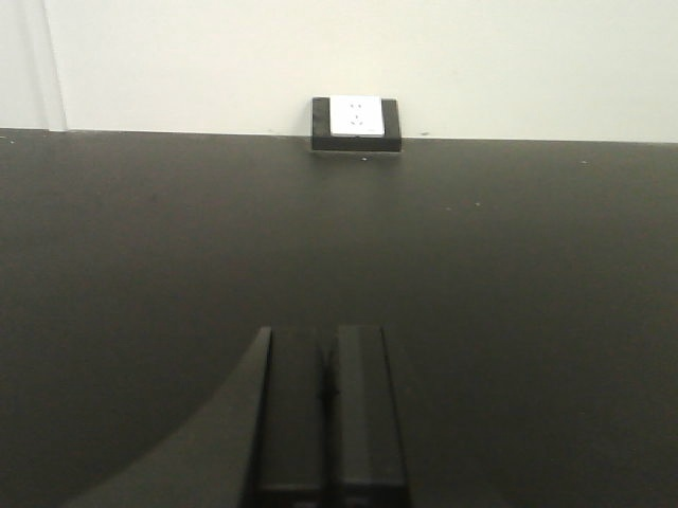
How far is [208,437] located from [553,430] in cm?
30.9

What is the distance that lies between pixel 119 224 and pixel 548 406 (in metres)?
0.45

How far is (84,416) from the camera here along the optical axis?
32.4 centimetres

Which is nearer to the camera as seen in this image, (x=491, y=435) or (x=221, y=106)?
(x=491, y=435)

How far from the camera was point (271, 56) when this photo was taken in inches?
33.55

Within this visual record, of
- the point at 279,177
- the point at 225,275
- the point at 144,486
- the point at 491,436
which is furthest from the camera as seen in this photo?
the point at 279,177

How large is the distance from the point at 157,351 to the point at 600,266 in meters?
0.42

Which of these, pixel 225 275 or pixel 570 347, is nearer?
pixel 570 347

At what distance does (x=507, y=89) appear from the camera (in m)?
0.89

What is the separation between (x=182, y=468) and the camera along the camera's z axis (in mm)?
71

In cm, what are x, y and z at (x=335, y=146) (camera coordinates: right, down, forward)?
(1.6, -13.7, 83.4)

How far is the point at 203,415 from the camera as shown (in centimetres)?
8.6

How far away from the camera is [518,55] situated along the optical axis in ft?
2.85

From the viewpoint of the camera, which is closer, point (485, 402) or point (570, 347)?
point (485, 402)

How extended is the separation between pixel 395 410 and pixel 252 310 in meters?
0.35

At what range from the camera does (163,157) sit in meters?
0.78

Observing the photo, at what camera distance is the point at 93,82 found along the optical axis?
0.85 metres

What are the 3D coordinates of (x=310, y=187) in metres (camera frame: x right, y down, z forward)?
(-0.019, -0.058, 0.690)

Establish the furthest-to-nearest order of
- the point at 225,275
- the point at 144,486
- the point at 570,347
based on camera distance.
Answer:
the point at 225,275 → the point at 570,347 → the point at 144,486

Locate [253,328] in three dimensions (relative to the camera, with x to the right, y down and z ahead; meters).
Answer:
(-0.056, 0.075, 0.408)

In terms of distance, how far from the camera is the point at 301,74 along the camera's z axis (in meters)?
0.87

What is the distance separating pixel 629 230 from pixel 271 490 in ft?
2.09

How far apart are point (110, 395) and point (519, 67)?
0.80 m
